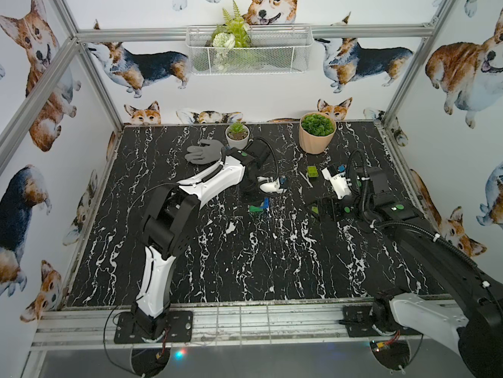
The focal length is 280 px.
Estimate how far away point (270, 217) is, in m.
0.961
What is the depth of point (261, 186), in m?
0.834
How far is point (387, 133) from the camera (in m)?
1.271
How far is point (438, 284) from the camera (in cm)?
82.1
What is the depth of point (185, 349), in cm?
76.8
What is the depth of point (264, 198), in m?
0.832
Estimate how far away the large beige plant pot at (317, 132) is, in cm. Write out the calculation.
Opposite edges: (299, 132), (335, 132)
Actual span ≈ 13.6 cm
Apparent span = 335 - 299 = 36 px
Distance from the camera = focal length · actual span / apparent span = 280 · 13.6 / 36 = 105.8 cm
